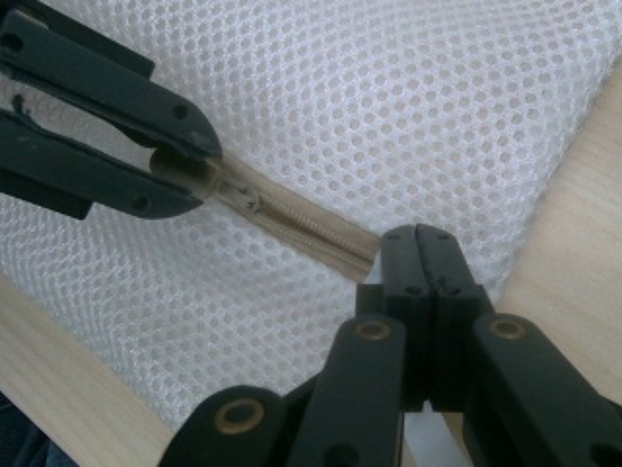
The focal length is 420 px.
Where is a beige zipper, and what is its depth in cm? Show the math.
Position in the image: (226, 181)
Opposite edges: (257, 222), (277, 184)
Size in the image = √((277 − 257)² + (222 − 184)²) = 43 px
Actual size ≈ 1.2 cm
Depth = focal length × actual size / size in the image = 420 × 1.2 / 43 = 11.7 cm
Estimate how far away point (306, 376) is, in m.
0.100
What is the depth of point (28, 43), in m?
0.073
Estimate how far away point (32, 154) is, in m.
0.074
